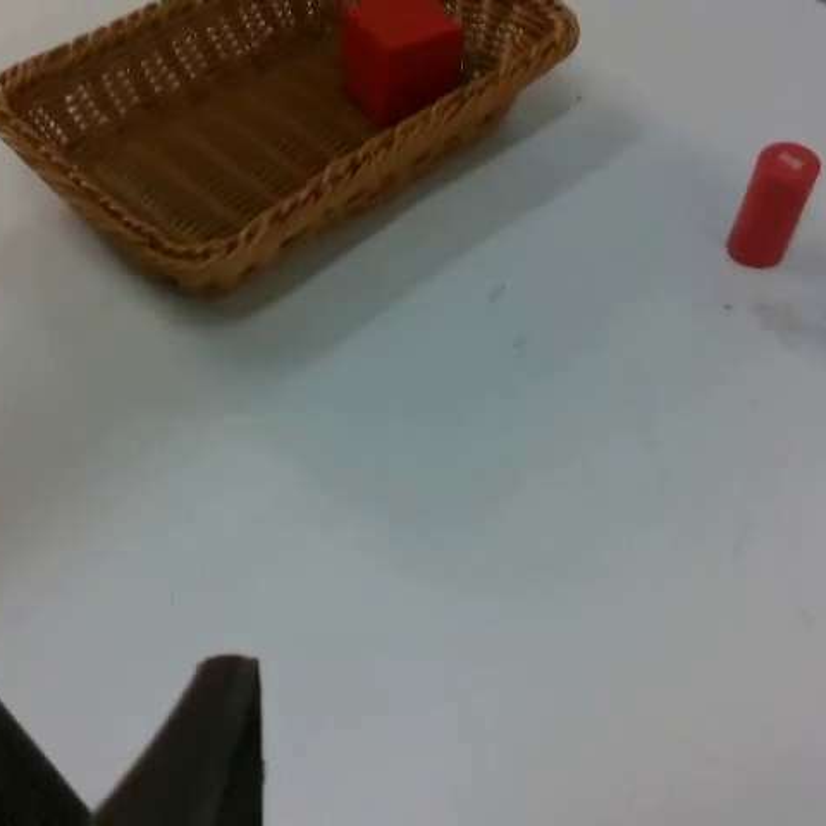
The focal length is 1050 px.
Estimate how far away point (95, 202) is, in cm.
51.2
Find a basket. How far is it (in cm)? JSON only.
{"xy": [205, 155], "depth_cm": 59.8}
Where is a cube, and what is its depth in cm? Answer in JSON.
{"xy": [401, 57], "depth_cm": 56.9}
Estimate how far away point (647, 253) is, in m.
0.558
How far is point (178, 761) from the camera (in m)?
0.089
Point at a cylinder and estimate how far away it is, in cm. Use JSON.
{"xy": [771, 205], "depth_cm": 51.7}
